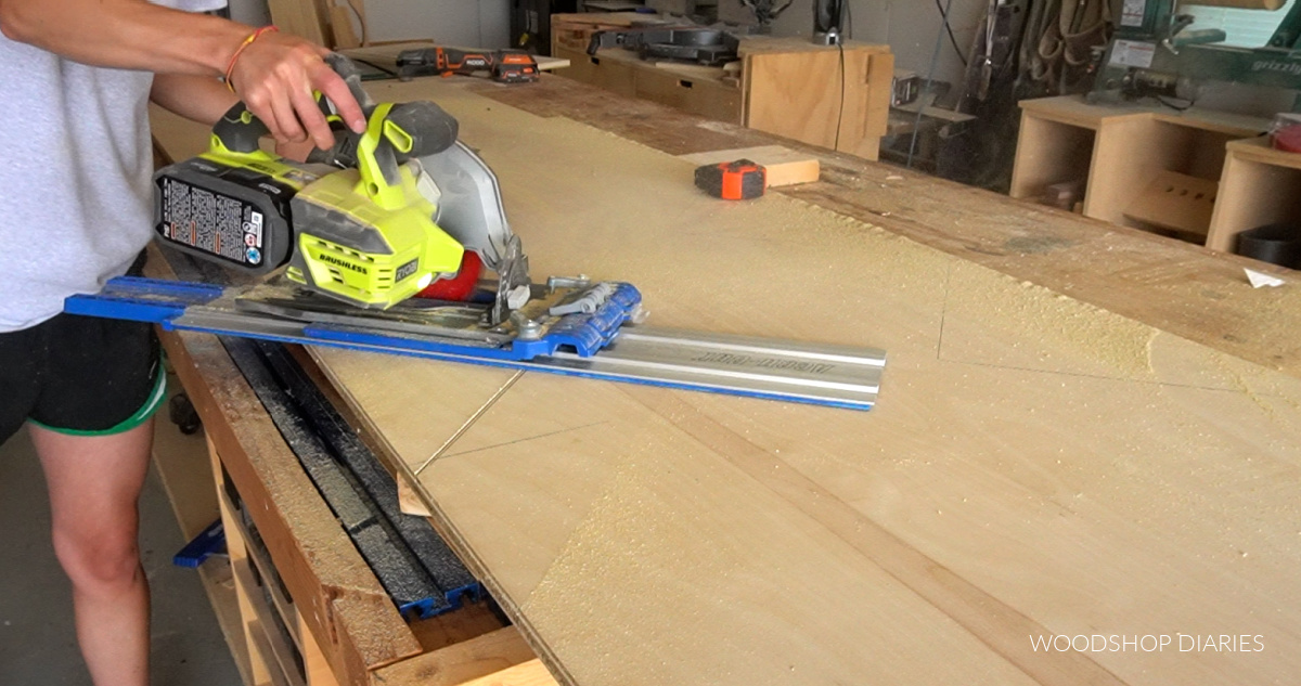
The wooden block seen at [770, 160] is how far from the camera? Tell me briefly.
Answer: Roughly 1.76 meters from the viewpoint.
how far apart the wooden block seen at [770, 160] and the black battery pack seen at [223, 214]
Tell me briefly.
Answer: About 0.75 meters, straight-line.
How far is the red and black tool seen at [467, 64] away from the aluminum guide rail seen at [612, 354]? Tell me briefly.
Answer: Best guess: 1.47 meters.
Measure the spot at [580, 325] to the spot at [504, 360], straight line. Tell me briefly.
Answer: About 0.07 meters, straight-line.
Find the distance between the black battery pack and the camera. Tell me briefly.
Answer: Looks like 1.24 meters.
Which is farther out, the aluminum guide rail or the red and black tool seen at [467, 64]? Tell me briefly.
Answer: the red and black tool
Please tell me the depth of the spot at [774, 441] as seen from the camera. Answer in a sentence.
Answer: It's roughly 1.08 meters from the lens.
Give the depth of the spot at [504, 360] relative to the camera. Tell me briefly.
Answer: Somewhere near 1.19 meters.
